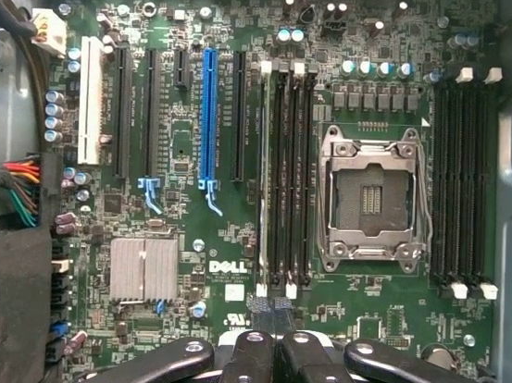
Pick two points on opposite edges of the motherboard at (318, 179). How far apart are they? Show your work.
True span ≈ 29.8 cm
Opposite edges: (64, 181), (492, 179)
Span in the image = √((492 - 64)² + (181 - 179)²) = 428 px
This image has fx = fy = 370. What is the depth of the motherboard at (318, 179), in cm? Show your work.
Depth = focal length × true span / span in the image = 370 × 29.8 / 428 = 25.8 cm
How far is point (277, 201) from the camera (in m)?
0.26
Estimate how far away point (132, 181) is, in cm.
25.6
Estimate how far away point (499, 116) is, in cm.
26.0
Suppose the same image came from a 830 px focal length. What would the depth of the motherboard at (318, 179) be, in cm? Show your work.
Depth = focal length × true span / span in the image = 830 × 29.8 / 428 = 57.8 cm
